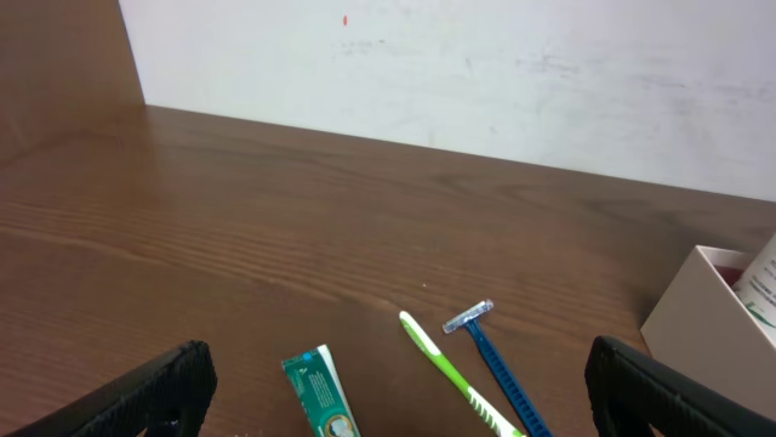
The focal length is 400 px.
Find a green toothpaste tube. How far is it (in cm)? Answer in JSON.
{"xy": [311, 370], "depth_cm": 26.3}
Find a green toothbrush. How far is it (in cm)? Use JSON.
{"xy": [494, 419], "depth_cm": 24.5}
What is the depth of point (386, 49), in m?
0.547
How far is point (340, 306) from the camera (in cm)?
32.8
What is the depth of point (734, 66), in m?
0.479
